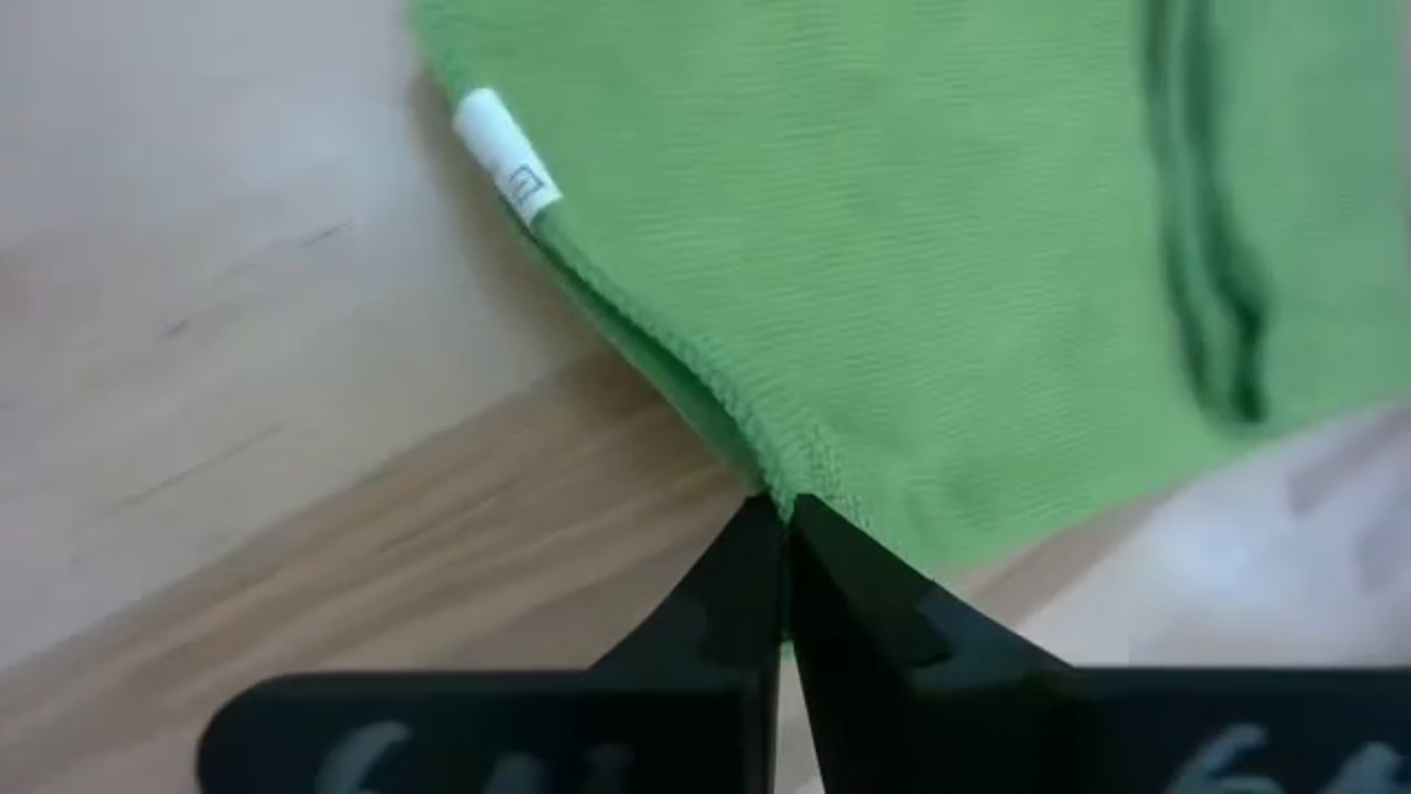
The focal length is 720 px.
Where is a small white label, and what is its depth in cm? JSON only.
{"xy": [505, 164], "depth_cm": 12.2}
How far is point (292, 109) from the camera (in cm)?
11.9
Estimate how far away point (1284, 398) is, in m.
0.207
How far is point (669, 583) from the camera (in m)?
0.147
